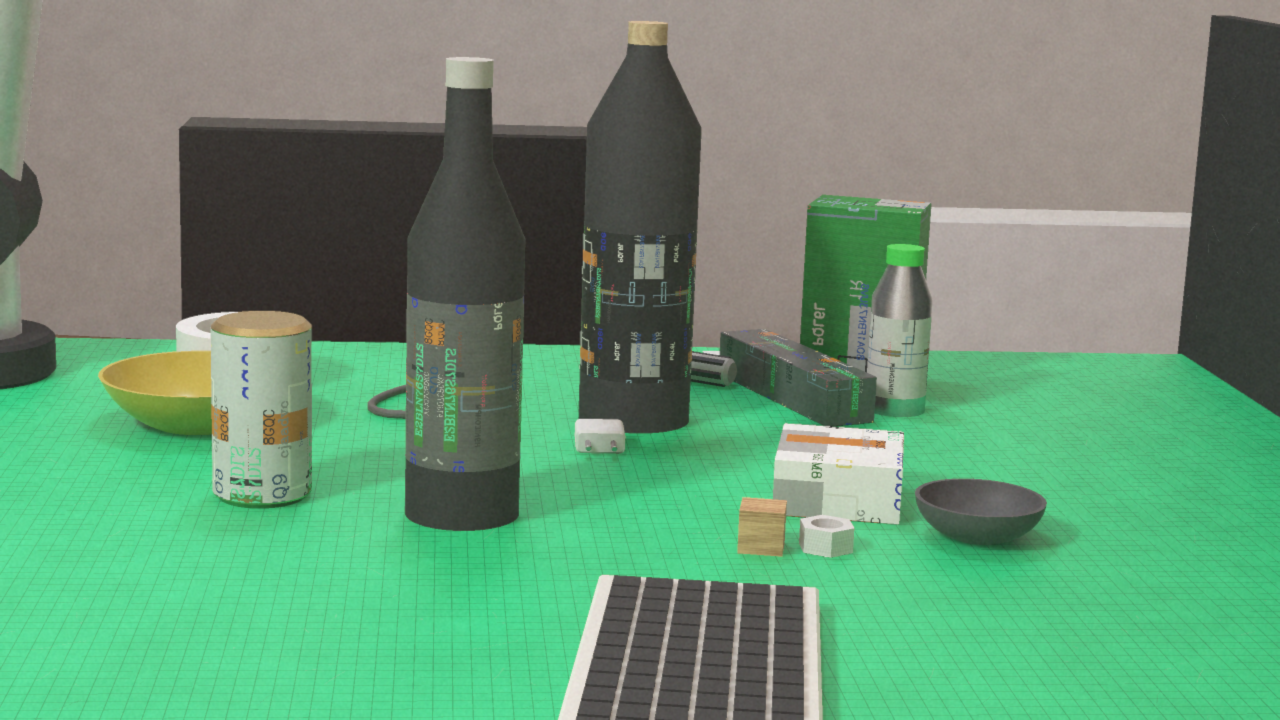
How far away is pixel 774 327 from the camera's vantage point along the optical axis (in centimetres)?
452.8

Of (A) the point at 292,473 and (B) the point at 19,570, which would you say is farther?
(A) the point at 292,473

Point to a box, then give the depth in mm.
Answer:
(801, 377), 1629 mm

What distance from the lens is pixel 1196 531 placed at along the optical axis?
1369 millimetres

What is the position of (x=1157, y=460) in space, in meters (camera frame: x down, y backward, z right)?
(0.077, -1.540, 0.394)

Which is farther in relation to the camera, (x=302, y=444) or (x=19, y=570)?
(x=302, y=444)

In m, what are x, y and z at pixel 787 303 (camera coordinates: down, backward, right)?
(-0.126, -4.514, 0.329)

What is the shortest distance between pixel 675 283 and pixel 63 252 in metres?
3.317

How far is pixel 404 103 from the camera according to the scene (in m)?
4.458

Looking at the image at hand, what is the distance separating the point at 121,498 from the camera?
53.29 inches

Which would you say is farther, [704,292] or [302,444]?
[704,292]

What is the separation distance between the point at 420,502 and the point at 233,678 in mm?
277

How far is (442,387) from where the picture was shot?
1292 mm

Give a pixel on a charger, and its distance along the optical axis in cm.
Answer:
[599, 436], 149.8 cm

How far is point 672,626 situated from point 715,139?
11.129 ft

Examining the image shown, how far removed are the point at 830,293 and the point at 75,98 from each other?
3167 millimetres

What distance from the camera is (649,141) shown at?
1509mm

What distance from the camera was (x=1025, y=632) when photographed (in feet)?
3.836

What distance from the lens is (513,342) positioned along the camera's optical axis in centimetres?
130.3
